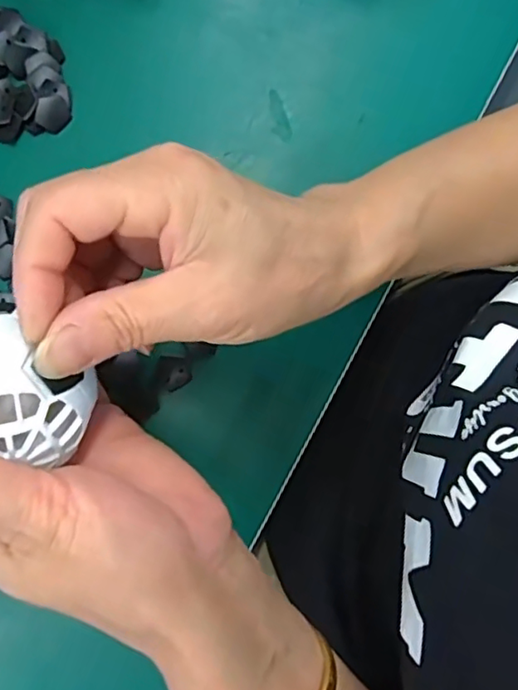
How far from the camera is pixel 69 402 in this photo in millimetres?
187

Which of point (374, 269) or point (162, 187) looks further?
point (374, 269)

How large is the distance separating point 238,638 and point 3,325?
0.12 meters

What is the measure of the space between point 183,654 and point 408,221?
0.539ft

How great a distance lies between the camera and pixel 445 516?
8.21 inches

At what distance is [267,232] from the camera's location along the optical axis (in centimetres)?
18.2

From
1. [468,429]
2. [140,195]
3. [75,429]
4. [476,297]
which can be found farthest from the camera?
[476,297]

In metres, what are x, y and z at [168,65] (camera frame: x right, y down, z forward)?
(-0.051, -0.156, 0.313)

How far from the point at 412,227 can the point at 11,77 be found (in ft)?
0.77

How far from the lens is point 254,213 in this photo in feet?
0.59

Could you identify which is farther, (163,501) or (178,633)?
(163,501)

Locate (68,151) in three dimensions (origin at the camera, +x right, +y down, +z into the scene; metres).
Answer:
(-0.105, -0.106, 0.306)

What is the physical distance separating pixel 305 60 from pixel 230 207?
0.634ft

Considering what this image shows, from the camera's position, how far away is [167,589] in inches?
6.91

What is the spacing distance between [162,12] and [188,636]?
0.31 m

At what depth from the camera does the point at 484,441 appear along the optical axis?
20.5 centimetres

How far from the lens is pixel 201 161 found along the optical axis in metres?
0.18

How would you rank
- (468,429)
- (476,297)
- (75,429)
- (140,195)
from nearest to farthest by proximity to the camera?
(140,195) < (75,429) < (468,429) < (476,297)

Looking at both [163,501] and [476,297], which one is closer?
[163,501]

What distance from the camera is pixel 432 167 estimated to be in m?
0.24

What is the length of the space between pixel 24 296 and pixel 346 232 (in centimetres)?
11.1

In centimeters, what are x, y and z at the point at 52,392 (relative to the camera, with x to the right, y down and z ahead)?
(-6.6, 1.5, 18.1)

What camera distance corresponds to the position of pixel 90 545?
17.1cm
